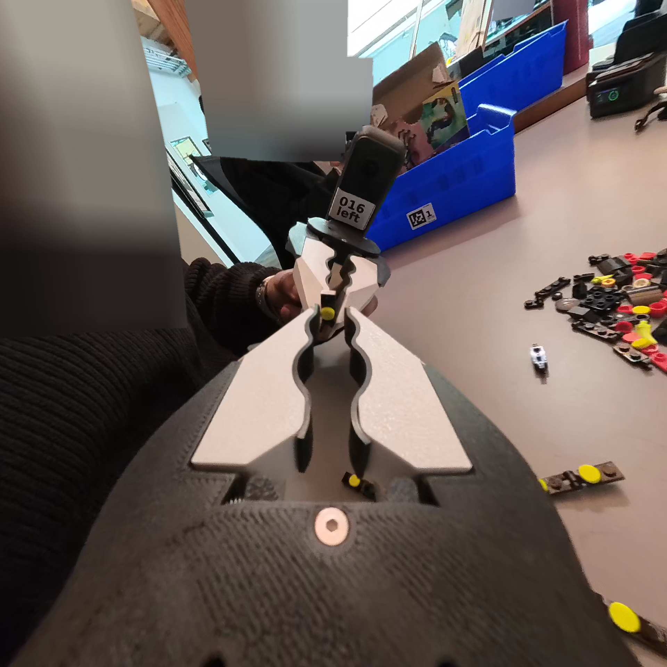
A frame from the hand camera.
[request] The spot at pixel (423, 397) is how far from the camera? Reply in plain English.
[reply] Its depth is about 81 mm.
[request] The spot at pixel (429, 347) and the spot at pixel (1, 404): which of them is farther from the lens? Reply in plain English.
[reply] The spot at pixel (429, 347), it's more distant.
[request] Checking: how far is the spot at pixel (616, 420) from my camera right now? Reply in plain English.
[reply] 160 mm.
